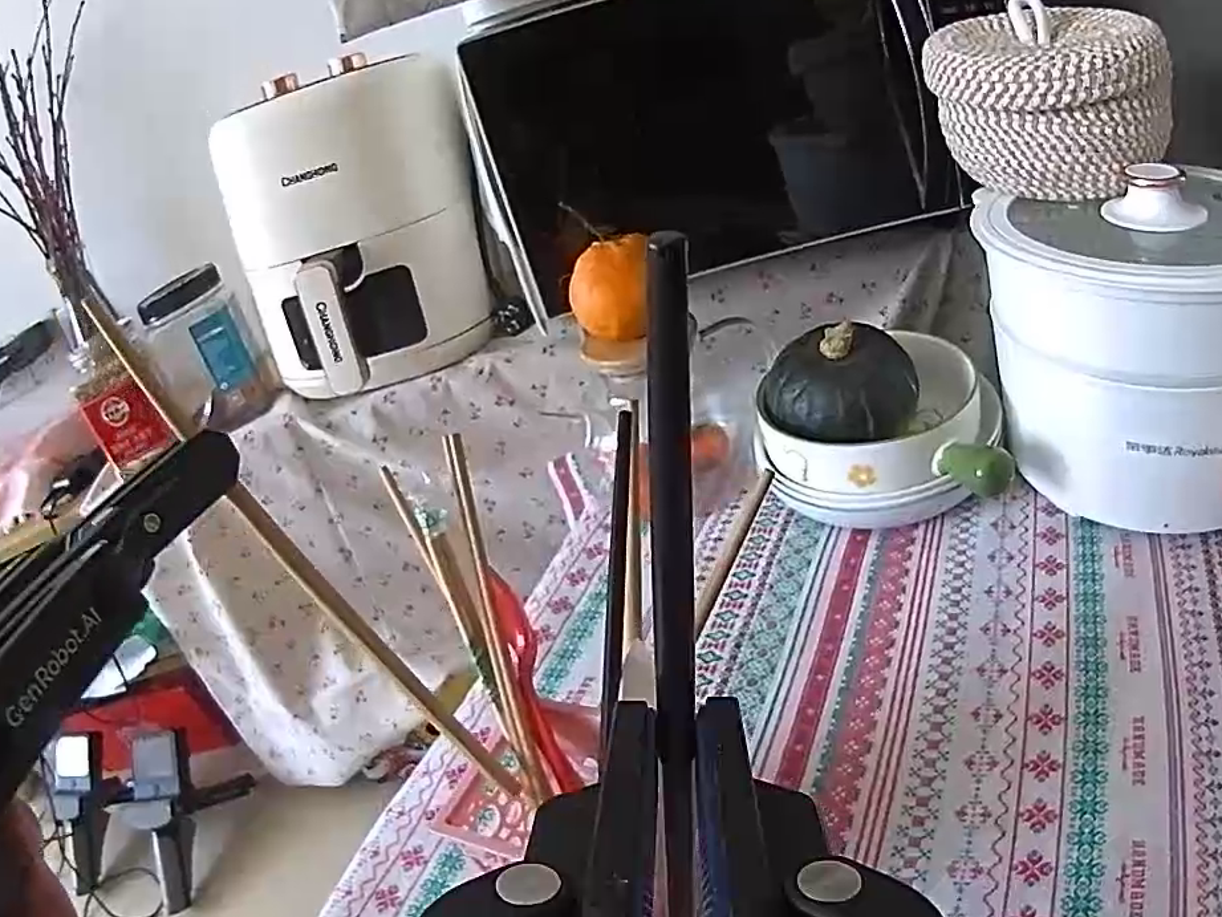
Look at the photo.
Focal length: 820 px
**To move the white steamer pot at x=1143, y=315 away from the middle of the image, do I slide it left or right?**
right

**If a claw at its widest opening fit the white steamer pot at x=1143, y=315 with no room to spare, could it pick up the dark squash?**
yes

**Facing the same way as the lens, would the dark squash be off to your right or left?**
right

